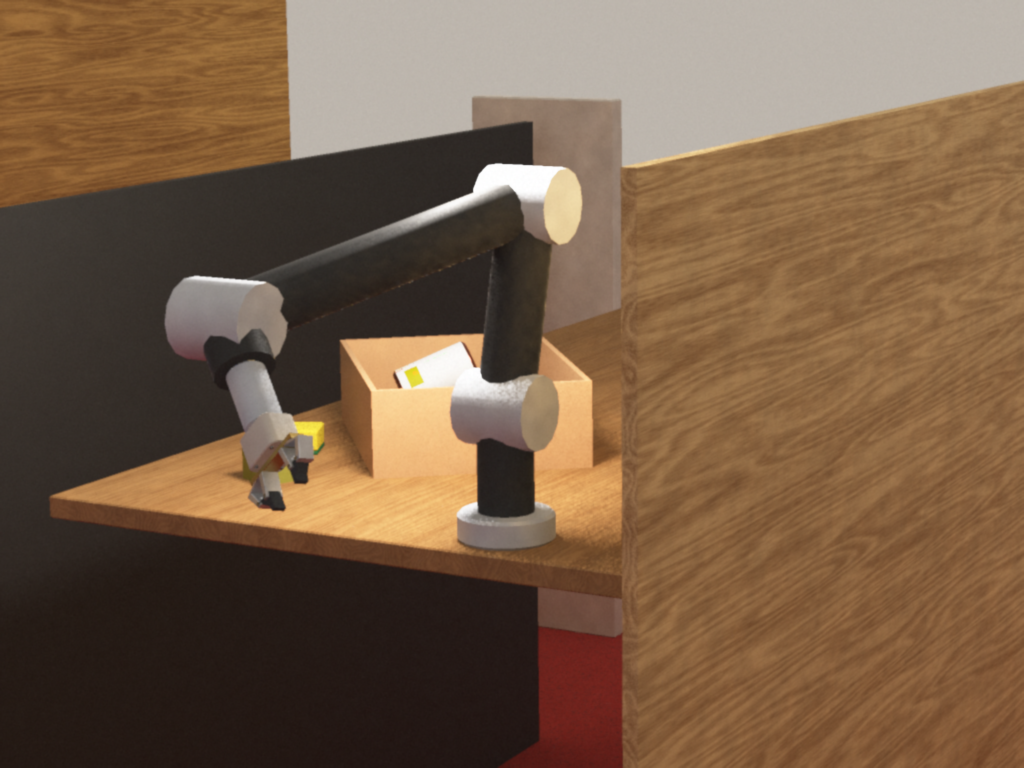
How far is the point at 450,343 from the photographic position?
139.35 inches

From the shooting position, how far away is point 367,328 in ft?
13.586

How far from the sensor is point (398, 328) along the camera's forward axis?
423.2 centimetres

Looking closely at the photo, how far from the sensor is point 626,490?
8.687 ft

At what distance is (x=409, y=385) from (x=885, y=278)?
681 millimetres

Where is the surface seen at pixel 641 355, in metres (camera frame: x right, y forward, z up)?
(0.144, 2.620, 0.032)

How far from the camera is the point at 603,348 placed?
4.088m

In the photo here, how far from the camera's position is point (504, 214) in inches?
108.26

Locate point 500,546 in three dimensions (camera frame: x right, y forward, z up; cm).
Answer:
(-1.4, 278.2, -19.2)

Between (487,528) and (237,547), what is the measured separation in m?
1.153

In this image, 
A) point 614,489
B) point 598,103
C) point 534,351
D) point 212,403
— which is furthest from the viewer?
point 598,103

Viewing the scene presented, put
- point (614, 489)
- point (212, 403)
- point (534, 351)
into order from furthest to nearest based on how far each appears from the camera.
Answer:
point (212, 403) > point (614, 489) > point (534, 351)

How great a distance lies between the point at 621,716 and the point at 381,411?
6.603ft

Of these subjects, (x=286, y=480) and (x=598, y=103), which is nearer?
(x=286, y=480)

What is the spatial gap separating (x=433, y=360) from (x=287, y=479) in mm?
277

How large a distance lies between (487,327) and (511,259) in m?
0.086

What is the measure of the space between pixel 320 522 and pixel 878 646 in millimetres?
916

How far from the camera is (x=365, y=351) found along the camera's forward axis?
3519mm

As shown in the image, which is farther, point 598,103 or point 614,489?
point 598,103

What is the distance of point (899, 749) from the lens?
3.508 metres

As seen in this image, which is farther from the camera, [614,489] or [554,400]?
[614,489]

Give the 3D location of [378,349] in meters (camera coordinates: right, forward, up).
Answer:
(-0.200, 3.522, 0.052)

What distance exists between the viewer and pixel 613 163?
17.450ft
